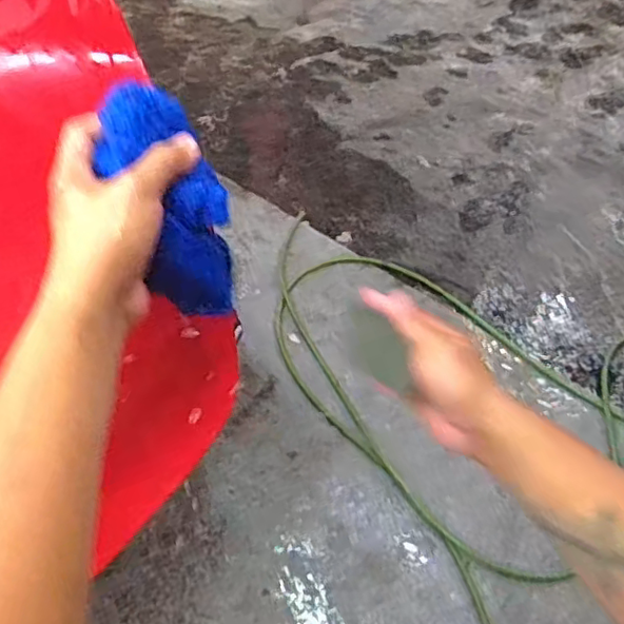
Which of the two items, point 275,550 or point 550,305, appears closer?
point 275,550

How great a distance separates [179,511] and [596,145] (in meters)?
1.955

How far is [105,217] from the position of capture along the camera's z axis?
1.219 ft

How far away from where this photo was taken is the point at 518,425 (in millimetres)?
482

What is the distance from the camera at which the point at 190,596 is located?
4.732 feet

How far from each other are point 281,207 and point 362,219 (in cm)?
28.1

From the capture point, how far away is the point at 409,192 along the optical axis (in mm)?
2186

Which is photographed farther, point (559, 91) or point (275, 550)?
point (559, 91)

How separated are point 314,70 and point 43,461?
2680 mm

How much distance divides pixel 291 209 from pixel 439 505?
3.600ft

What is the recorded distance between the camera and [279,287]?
2.032m

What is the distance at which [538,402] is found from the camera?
67.65 inches

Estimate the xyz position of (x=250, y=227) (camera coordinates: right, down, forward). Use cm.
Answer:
(-21.3, -29.6, 216.1)

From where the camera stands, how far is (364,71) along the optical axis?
8.734 ft

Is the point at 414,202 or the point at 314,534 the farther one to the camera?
the point at 414,202

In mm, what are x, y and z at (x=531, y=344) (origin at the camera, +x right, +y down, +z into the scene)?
(619, 85, 1831)

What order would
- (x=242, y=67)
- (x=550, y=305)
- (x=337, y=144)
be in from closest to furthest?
(x=550, y=305)
(x=337, y=144)
(x=242, y=67)

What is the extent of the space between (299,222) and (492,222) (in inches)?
25.37

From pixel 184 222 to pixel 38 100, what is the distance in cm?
21.3

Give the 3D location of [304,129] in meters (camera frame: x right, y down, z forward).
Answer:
(-0.034, -0.750, 2.545)

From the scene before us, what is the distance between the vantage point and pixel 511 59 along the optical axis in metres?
2.665

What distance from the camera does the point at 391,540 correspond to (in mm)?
1480

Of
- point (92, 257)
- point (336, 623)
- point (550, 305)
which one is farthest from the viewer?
point (550, 305)
